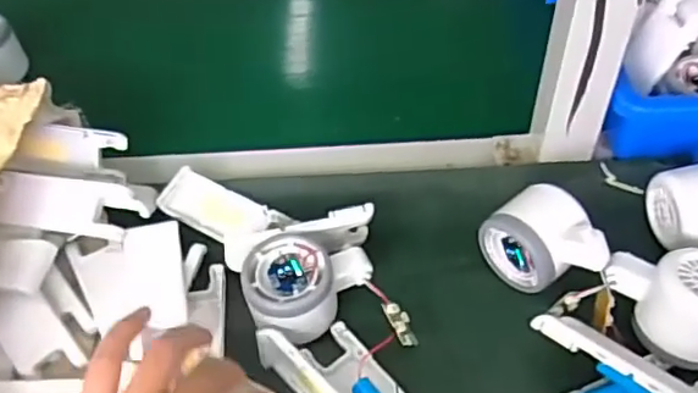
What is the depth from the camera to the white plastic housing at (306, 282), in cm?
45.2
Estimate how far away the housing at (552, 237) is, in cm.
45.4
